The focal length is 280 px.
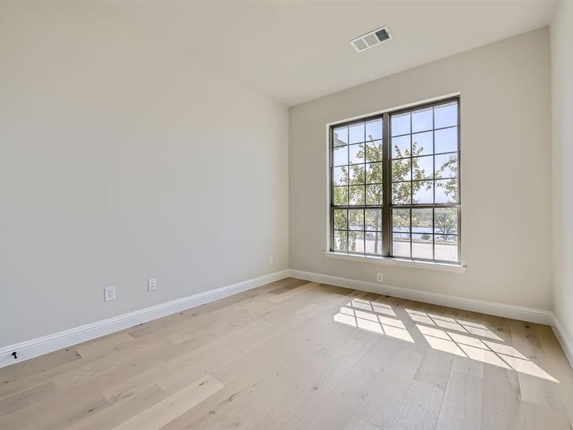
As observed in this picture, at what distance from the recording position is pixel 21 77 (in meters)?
1.93

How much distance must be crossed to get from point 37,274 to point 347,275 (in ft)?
10.7

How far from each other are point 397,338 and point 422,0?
276 cm

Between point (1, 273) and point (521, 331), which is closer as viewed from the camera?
point (1, 273)

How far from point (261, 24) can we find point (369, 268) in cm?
298

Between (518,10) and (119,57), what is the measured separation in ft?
11.4

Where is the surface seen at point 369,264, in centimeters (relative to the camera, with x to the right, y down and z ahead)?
(107, 64, 365)

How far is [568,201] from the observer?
2.08 meters

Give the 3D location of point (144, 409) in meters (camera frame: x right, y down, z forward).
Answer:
(-0.76, 1.04, 1.46)

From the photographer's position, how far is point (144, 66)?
103 inches

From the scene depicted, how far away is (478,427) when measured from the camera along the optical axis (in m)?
1.37

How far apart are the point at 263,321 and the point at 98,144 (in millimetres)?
2154

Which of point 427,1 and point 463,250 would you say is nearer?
point 427,1

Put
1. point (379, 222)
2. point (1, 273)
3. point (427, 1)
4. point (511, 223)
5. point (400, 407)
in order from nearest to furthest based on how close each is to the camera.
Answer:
point (400, 407) → point (1, 273) → point (427, 1) → point (511, 223) → point (379, 222)

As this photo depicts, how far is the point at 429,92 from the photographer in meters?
3.20

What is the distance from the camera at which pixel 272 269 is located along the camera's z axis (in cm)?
415

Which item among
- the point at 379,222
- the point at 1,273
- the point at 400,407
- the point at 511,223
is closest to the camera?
the point at 400,407

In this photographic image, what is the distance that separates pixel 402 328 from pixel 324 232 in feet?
5.91

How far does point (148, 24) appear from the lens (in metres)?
2.49

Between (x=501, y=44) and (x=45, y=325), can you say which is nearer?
(x=45, y=325)

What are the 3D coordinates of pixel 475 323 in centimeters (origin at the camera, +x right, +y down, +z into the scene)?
(176, 101, 264)

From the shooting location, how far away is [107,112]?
2.37 meters

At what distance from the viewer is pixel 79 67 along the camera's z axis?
2207 mm
